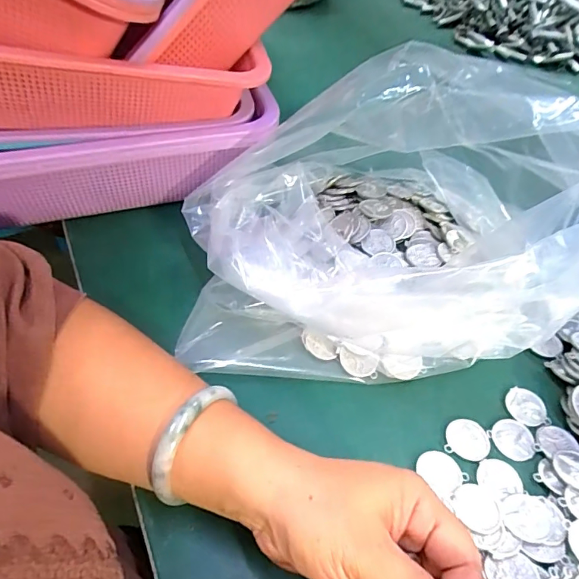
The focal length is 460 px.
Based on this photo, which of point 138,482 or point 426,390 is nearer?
point 138,482

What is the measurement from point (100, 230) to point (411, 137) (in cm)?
28.3

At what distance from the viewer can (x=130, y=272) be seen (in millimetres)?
396

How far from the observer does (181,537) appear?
0.869ft

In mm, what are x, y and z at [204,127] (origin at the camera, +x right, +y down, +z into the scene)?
(-70, -133, 378)

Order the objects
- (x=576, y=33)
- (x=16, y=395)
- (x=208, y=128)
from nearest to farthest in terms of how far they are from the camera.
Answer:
(x=16, y=395) < (x=208, y=128) < (x=576, y=33)

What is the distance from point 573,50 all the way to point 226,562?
871 mm

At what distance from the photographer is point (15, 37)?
0.943 feet

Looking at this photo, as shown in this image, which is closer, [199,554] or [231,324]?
[199,554]

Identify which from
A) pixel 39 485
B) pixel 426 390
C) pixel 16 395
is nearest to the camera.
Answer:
pixel 39 485

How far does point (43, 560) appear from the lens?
17.4 cm

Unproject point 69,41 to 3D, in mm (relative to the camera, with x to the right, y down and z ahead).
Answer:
(-138, -156, 290)

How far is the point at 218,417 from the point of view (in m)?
0.25

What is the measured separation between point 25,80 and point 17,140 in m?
0.05

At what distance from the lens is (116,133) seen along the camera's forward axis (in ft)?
1.17

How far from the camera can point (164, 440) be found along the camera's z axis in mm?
236

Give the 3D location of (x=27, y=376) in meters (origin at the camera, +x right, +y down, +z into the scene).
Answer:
(-0.140, 0.047, 0.244)

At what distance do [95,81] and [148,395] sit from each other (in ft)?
0.72

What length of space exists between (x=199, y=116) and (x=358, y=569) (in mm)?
343

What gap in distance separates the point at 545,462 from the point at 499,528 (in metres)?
0.06

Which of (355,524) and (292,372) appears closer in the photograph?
(355,524)

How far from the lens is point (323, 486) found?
215 mm

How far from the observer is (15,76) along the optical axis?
0.979 feet
